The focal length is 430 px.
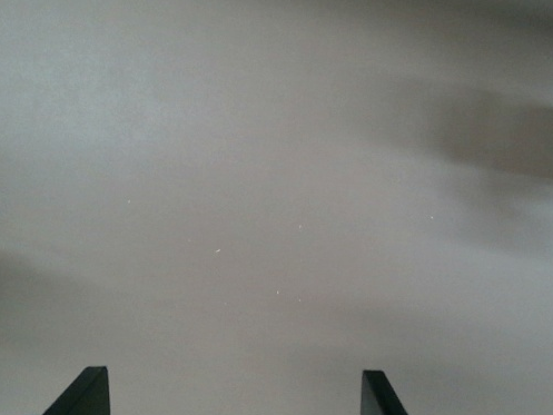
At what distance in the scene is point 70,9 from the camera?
53.7cm

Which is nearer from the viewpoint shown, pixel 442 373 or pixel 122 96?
pixel 122 96

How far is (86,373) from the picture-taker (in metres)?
0.137

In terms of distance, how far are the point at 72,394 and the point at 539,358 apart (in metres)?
0.643

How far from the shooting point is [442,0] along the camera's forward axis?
55.7cm

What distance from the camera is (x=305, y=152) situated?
0.558 metres

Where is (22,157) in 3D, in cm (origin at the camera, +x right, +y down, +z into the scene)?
(-32.4, -6.4, 54.3)

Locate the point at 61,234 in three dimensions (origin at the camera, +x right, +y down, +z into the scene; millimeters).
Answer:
(-279, 35, 549)

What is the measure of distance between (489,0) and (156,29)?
0.424 meters

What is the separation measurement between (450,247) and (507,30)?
0.945ft

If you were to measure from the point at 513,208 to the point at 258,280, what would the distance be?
351mm

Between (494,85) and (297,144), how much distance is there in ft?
0.874

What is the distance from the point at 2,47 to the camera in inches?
21.08

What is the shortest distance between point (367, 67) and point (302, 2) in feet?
0.379

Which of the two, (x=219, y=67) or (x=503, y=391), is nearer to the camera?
(x=219, y=67)

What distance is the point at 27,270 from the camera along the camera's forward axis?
0.550 meters

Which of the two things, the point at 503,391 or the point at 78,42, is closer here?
the point at 78,42

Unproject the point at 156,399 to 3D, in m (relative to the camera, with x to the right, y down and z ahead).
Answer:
(-0.162, 0.260, 0.565)

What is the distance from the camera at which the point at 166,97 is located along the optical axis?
1.796 feet

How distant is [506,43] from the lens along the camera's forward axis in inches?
22.18

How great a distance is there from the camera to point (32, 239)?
548mm
